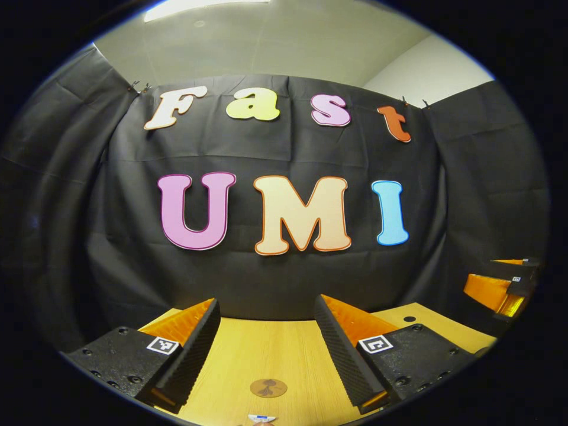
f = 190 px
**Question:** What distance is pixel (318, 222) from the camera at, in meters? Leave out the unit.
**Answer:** 0.670

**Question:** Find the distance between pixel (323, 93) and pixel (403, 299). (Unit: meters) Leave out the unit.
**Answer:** 1.241

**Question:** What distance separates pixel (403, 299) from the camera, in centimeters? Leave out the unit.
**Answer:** 68.6

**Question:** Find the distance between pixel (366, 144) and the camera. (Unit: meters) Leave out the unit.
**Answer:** 0.749

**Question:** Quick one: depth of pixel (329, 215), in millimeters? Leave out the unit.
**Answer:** 673

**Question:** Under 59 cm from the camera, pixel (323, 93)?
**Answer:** no

